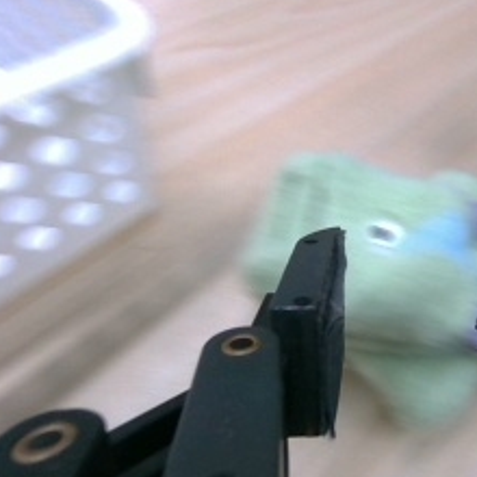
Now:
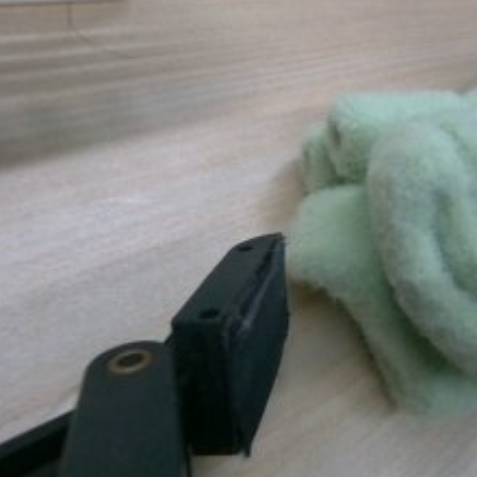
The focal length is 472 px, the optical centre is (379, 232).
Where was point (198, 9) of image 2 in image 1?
[204, 190]
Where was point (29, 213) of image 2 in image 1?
[146, 378]
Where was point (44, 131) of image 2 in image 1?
[138, 321]
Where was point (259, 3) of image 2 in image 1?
[243, 163]
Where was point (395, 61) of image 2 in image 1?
[360, 153]
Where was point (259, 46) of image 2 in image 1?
[253, 195]
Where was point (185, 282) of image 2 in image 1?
hidden
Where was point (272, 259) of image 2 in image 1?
on the gripper
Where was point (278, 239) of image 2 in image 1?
on the gripper
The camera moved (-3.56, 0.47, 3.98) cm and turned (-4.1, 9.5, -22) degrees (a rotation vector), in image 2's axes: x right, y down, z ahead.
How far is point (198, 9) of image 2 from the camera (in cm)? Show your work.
In image 1: (204, 190)
Lens distortion: small
Without the rotation = (204, 190) rotated by (4.1, -9.5, 22) degrees = (146, 68)
Disparity in y = 68 - 9 = 59 px
Pixels from centre = 68 - 232 = -164 px
Depth = (focal length * move down - pixels from centre * move ahead) / disparity = (472 * 0.47 - (-164) * 3.98) / 59 = (221.84 - (-652.72)) / 59 = 874.56 / 59 = 14.8 cm
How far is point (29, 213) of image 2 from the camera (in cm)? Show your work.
In image 1: (146, 378)
Lens distortion: small
Without the rotation = (146, 378) rotated by (4.1, -9.5, 22) degrees = (8, 234)
Disparity in x = 8 - 29 = -21 px
Pixels from centre = 8 - 379 = -371 px
Depth = (focal length * move right - pixels from centre * move ahead) / disparity = (472 * (-3.56) - (-371) * 3.98) / (-21) = (-1680.32 - (-1476.58)) / (-21) = -203.74 / (-21) = 9.7 cm
